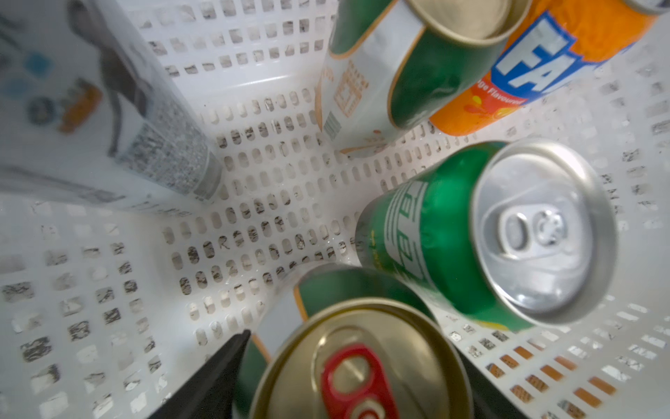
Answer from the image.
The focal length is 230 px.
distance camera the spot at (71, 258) Roughly 0.111 meters.
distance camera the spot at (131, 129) Roughly 0.065 meters.
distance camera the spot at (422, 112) Roughly 0.104 meters.
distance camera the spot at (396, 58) Roughly 0.080 meters.
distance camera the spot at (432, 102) Roughly 0.095 meters.
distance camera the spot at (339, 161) Roughly 0.173 meters.
